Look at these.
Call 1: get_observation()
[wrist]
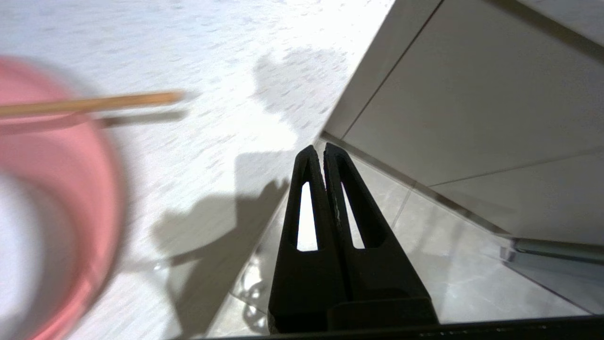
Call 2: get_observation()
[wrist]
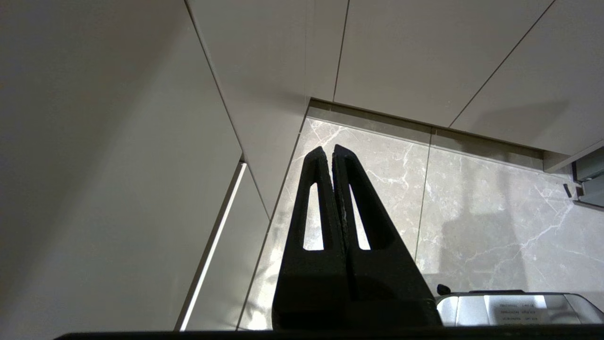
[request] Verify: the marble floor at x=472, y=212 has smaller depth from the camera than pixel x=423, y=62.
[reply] no
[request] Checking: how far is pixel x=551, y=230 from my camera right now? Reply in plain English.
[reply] The camera sees pixel x=551, y=230 at a depth of 820 millimetres.
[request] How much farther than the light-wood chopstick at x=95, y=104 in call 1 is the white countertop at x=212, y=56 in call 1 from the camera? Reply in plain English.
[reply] From the viewpoint, the white countertop at x=212, y=56 in call 1 is farther than the light-wood chopstick at x=95, y=104 in call 1 by approximately 36 millimetres.
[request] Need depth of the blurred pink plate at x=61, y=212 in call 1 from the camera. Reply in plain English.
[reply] Measured from the camera, the blurred pink plate at x=61, y=212 in call 1 is 210 millimetres away.
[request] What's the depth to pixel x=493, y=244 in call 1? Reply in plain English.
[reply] Looking through the camera, pixel x=493, y=244 in call 1 is about 1016 millimetres away.
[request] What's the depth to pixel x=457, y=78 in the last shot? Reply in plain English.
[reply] The distance from the camera to pixel x=457, y=78 in the last shot is 648 millimetres.
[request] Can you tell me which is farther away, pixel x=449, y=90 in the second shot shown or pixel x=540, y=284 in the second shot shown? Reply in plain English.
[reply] Between pixel x=449, y=90 in the second shot shown and pixel x=540, y=284 in the second shot shown, the one lying at greater depth is pixel x=540, y=284 in the second shot shown.
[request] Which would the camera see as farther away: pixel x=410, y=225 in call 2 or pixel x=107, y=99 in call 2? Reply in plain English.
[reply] Seen from the camera, of pixel x=410, y=225 in call 2 and pixel x=107, y=99 in call 2 the further one is pixel x=410, y=225 in call 2.
